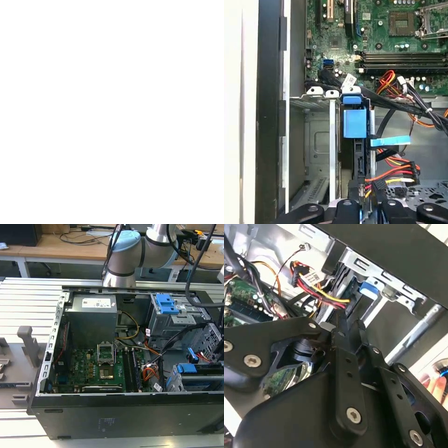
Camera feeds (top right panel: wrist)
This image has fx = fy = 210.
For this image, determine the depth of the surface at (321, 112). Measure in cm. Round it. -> 35 cm from the camera.
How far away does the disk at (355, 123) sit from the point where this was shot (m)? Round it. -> Around 0.19 m.
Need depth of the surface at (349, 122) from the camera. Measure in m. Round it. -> About 0.19 m.
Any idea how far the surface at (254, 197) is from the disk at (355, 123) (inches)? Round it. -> About 4 in.
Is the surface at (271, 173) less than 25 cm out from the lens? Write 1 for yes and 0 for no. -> 1
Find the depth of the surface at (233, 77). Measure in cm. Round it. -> The depth is 37 cm.
